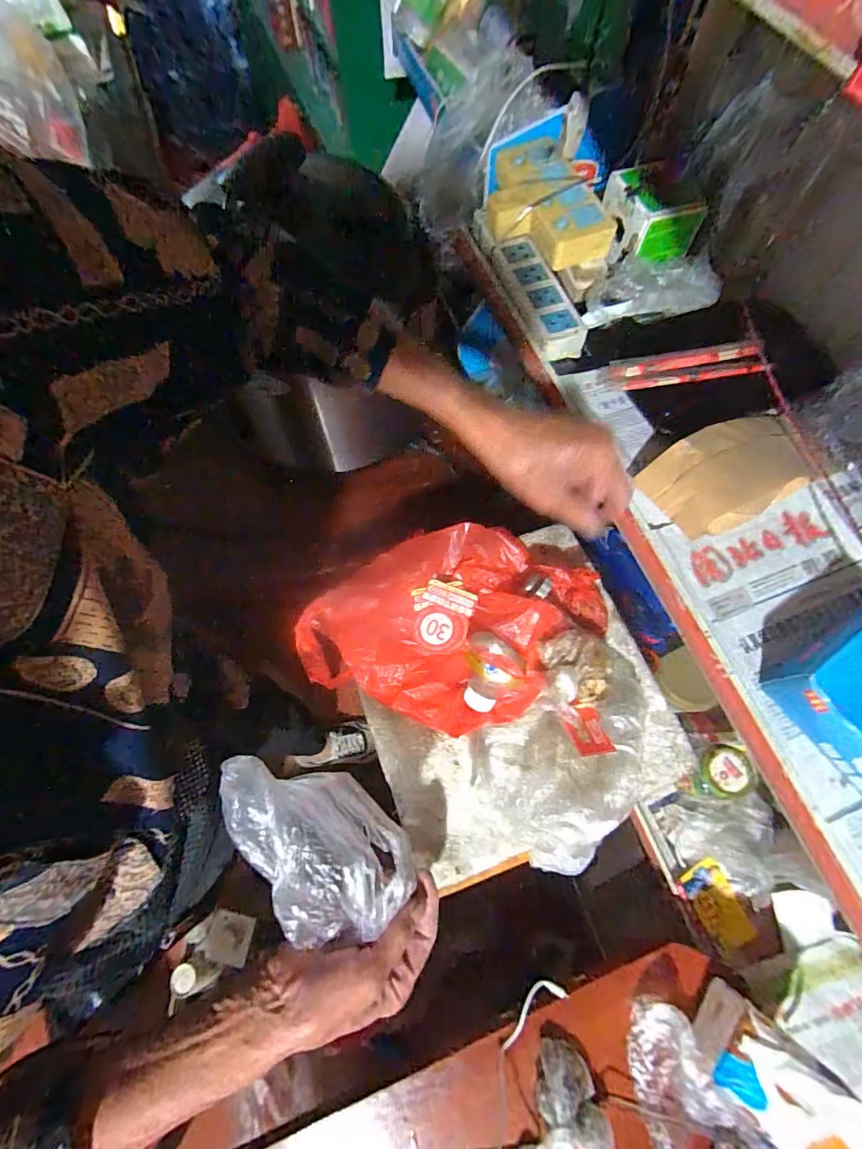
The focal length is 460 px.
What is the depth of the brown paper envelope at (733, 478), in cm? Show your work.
Edge pixels: (662, 513), (789, 435)
Physical size ≈ 14.5 cm
Size in the image = √((789 − 662)² + (513 − 435)²) = 149 px
Distance from the camera = focal length × physical size / size in the image = 460 × 14.5 / 149 = 44.8 cm
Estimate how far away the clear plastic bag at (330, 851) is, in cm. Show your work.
Edge pixels: (234, 846), (411, 846)
Physical size ≈ 12.6 cm
Size in the image = 411 − 234 = 177 px
Distance from the camera = focal length × physical size / size in the image = 460 × 12.6 / 177 = 32.7 cm
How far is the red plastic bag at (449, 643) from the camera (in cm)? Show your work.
Edge pixels: (293, 629), (607, 629)
Physical size ≈ 32.2 cm
Size in the image = 607 − 293 = 314 px
Distance from the camera = focal length × physical size / size in the image = 460 × 32.2 / 314 = 47.2 cm
